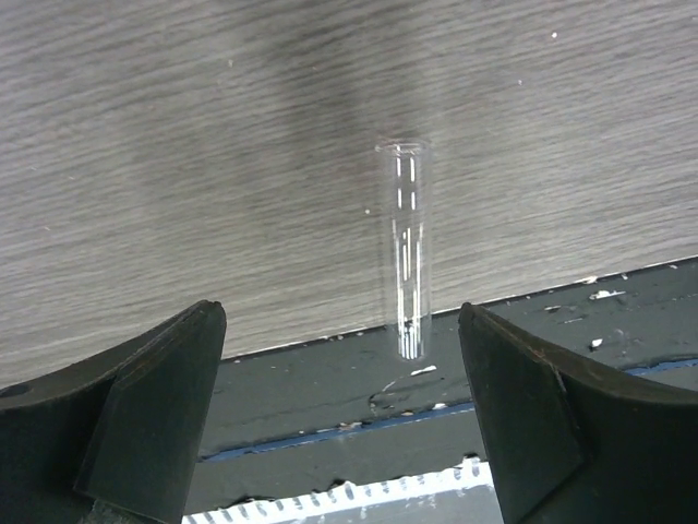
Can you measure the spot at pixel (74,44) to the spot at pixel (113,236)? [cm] 7.2 cm
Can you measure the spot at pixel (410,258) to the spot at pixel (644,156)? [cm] 10.4 cm
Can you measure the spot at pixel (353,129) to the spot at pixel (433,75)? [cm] 3.5 cm
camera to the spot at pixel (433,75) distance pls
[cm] 15.7 cm
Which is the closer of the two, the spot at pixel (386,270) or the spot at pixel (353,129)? The spot at pixel (353,129)
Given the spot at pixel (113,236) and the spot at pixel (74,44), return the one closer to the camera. The spot at pixel (74,44)
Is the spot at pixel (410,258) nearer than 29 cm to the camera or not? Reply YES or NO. YES
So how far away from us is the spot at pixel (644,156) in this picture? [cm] 17.3 cm
